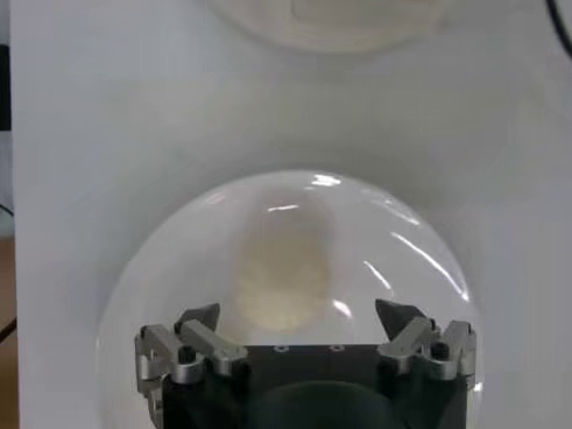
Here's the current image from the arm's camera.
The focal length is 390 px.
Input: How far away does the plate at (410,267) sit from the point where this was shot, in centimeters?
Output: 32.8 cm.
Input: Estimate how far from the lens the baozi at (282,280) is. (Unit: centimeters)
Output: 32.2 cm.
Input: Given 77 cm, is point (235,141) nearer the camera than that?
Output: Yes.
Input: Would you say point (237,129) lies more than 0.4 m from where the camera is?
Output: No.
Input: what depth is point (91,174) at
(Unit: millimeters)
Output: 310 mm.
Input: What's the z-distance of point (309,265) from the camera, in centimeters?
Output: 32.4 cm.
